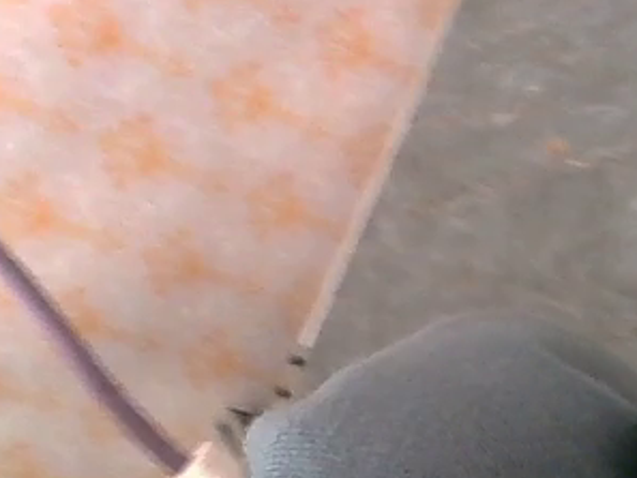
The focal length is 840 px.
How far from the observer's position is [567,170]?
1.484 ft

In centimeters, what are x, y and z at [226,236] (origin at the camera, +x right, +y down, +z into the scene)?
(-7.5, -0.1, 69.2)

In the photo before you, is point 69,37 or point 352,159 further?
point 352,159

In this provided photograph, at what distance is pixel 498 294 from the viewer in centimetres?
46.6

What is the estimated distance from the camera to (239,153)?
2.219 ft

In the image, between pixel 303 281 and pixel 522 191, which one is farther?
pixel 303 281

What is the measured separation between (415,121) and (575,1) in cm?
15.2

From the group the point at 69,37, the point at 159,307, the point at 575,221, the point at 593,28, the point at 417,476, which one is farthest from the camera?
the point at 159,307

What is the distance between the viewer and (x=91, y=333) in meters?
0.67

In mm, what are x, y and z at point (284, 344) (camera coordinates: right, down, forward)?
(-30, 93, 737)

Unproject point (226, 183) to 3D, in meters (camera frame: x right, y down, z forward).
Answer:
(-0.074, -0.044, 0.679)

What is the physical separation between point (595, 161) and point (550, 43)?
0.10 meters

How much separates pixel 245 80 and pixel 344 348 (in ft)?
0.74

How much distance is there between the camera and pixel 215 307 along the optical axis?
0.70m

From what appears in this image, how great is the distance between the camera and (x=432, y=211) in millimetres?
554

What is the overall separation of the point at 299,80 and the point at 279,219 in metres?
0.11

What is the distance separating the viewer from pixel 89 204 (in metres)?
0.64

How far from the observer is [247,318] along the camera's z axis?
0.72 meters

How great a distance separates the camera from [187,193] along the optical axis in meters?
0.67

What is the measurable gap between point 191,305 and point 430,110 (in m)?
0.25

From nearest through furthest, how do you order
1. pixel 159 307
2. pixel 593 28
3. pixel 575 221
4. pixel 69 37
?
pixel 575 221 → pixel 593 28 → pixel 69 37 → pixel 159 307
